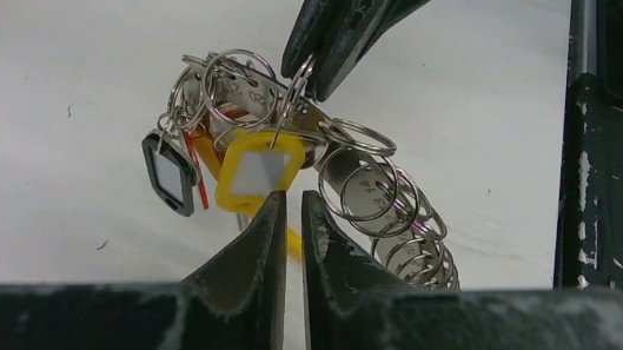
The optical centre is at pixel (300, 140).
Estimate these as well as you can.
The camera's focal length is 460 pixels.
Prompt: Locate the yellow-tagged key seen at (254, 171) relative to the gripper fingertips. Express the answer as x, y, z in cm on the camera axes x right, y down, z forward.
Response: -1.1, -1.0, -1.4

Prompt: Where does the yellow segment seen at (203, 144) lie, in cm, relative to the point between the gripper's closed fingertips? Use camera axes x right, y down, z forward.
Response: -2.8, -1.8, -0.6

